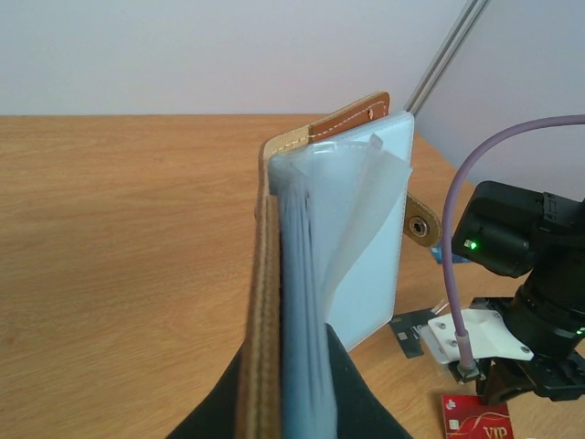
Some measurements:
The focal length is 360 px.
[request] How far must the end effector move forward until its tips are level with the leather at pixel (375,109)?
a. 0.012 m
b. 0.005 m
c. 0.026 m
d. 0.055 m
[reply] d
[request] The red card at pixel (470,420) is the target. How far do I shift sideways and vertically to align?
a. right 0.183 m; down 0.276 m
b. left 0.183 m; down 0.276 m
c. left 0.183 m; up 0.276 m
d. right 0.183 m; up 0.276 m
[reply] a
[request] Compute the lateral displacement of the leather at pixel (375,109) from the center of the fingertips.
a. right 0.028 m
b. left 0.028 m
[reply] a
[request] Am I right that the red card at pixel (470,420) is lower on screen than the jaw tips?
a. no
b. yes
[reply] b
